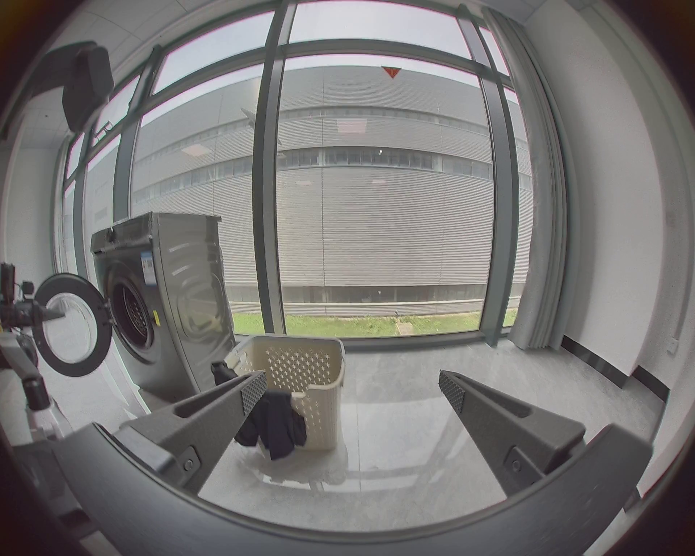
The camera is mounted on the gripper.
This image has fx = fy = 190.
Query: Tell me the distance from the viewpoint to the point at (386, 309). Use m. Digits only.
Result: 1.185
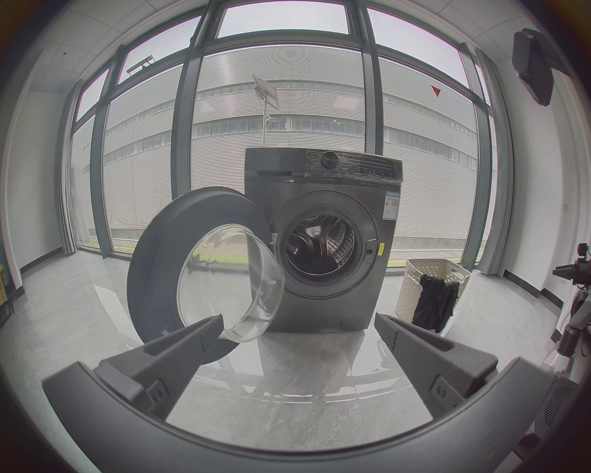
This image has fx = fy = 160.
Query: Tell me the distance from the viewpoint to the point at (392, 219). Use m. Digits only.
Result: 0.568
